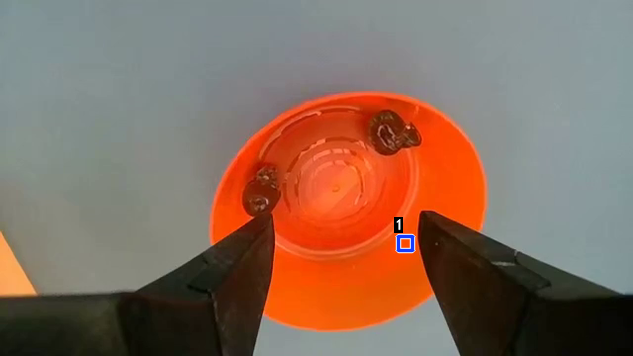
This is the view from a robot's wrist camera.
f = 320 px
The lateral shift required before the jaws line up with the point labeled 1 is 4.0 cm right.
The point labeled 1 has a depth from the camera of 18.1 cm.
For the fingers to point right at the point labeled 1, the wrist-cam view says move down.
